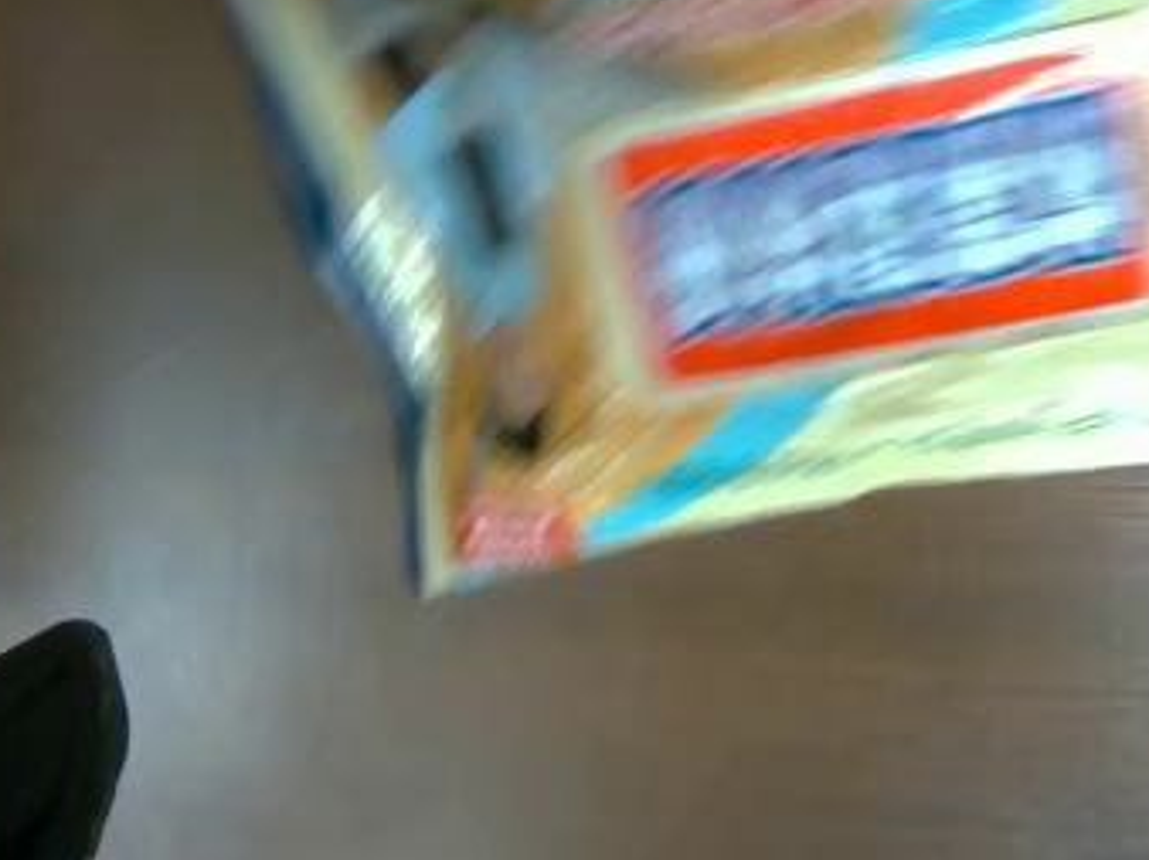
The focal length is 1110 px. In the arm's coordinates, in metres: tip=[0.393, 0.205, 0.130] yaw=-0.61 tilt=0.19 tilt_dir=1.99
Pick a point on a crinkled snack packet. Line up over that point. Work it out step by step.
Crinkled snack packet: pixel (1024, 147)
Spot straight below the gripper: (750, 300)
Gap right in the picture ≈ 0.042 m
Gap up in the picture ≈ 0.028 m
Picture right, in the arm's axes = (cos(yaw), sin(yaw)) = (cos(-0.61), sin(-0.61)) = (0.820, -0.573)
Picture up, in the arm's axes = (-sin(yaw), cos(yaw)) = (0.573, 0.820)
Move = gap right × picture right + gap up × picture up = 0.042 × (0.820, -0.573) + 0.028 × (0.573, 0.820) = (0.050, -0.001) m
Goal = tip + move = (0.393, 0.205) + (0.050, -0.001) = (0.443, 0.204) m
Distance to move = √(0.050² + (-0.001)²) = 0.050 m
Lined up already (within 0.02 m)? 0.050 ≥ 0.02, so no
